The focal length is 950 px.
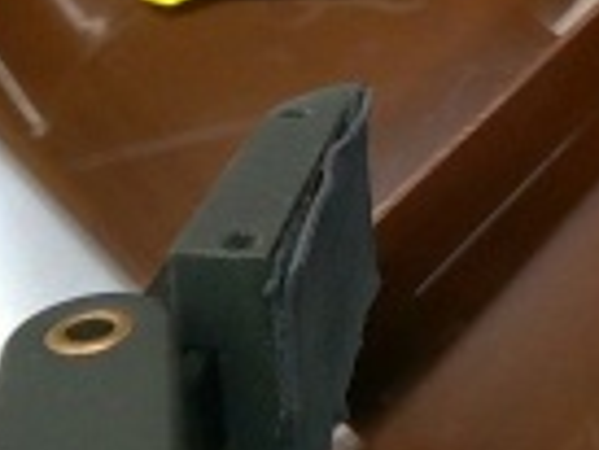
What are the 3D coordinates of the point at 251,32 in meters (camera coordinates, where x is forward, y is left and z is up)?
(0.204, 0.010, 0.041)

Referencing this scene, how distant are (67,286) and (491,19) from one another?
0.099 metres

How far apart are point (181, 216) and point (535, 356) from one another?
72 mm

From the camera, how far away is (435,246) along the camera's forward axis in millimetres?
161

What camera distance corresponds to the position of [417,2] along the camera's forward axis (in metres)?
0.203

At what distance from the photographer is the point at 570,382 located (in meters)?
0.170

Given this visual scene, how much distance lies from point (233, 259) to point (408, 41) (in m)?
0.136

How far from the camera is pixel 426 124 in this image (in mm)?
192

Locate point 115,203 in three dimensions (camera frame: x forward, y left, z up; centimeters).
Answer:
(19.3, 3.3, 0.5)

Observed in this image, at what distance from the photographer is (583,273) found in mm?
177

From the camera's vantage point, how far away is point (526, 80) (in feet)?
0.459

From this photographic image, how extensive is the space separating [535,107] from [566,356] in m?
0.050

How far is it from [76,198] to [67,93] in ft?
0.259

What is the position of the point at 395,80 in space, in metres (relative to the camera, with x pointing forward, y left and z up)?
(0.196, -0.020, 0.030)

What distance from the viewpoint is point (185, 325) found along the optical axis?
0.075 meters

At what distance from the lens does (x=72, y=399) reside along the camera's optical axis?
6.7cm

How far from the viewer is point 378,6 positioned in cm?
20.3
